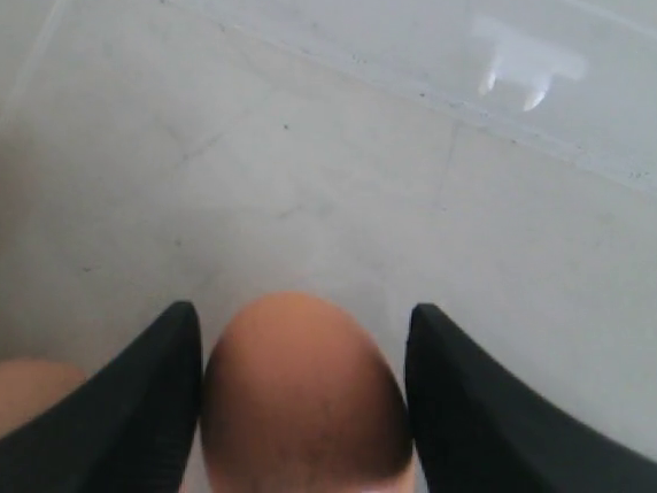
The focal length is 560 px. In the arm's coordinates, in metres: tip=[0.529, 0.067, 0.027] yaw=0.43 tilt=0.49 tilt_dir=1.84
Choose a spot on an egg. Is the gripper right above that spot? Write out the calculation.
Egg: at (303, 395)
Where the gripper would land: (302, 344)
Offset right in the image ~ -0.001 m
Offset up in the image ~ -0.007 m
Image right, in the arm's axes = (cos(yaw), sin(yaw)) = (cos(0.43), sin(0.43)) = (0.909, 0.417)
Image up, in the arm's axes = (-sin(yaw), cos(yaw)) = (-0.417, 0.909)
Move = offset right * image right + offset up * image up = -0.001 * (0.909, 0.417) + (-0.007) * (-0.417, 0.909) = (0.002, -0.007) m
Target = tip + move = (0.529, 0.067) + (0.002, -0.007) = (0.531, 0.060) m
Distance to move = sqrt(0.002**2 + (-0.007)**2) = 0.007 m
Lined up (within 0.02 m)? 0.007 < 0.02, so yes
